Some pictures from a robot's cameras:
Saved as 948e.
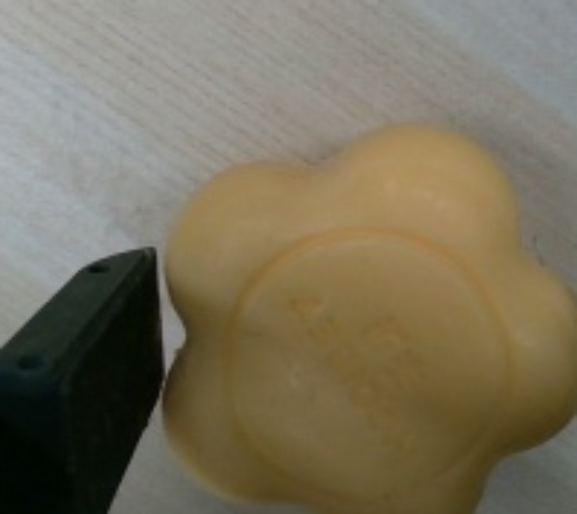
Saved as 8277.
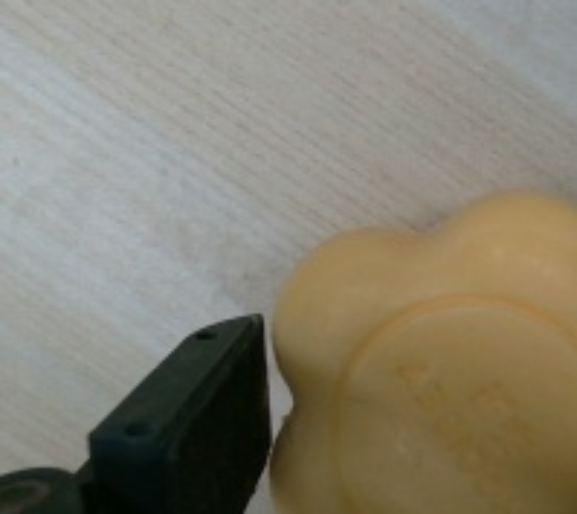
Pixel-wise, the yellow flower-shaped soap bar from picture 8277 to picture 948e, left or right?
Left.

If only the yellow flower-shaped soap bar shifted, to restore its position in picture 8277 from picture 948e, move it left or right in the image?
Right.

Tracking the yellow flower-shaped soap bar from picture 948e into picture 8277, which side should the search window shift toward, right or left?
Right.

